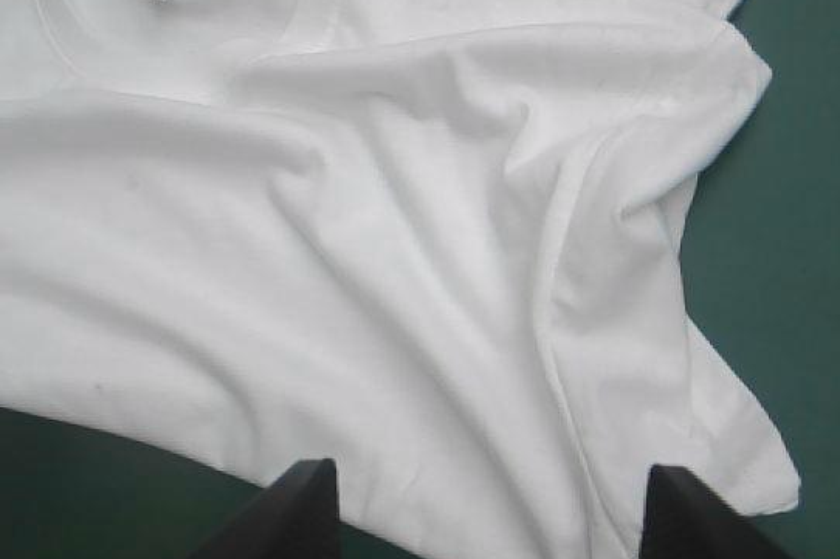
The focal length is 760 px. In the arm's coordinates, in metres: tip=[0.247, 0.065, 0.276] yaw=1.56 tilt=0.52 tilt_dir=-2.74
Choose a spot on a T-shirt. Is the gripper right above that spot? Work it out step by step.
T-shirt: pixel (374, 260)
Going straight down, the gripper lands at: (583, 450)
Offset right in the picture ≈ -0.091 m
Offset up in the picture ≈ 0.077 m
Picture right, in the arm's axes = (cos(yaw), sin(yaw)) = (cos(1.56), sin(1.56)) = (0.011, 1.000)
Picture up, in the arm's axes = (-sin(yaw), cos(yaw)) = (-1.000, 0.011)
Move = offset right × picture right + offset up × picture up = -0.091 × (0.011, 1.000) + 0.077 × (-1.000, 0.011) = (-0.078, -0.090) m
Goal = tip + move = (0.247, 0.065) + (-0.078, -0.090) = (0.169, -0.025) m
Distance to move = √((-0.078)² + (-0.090)²) = 0.119 m
Lined up (within 0.02 m)? 0.119 ≥ 0.02, so no
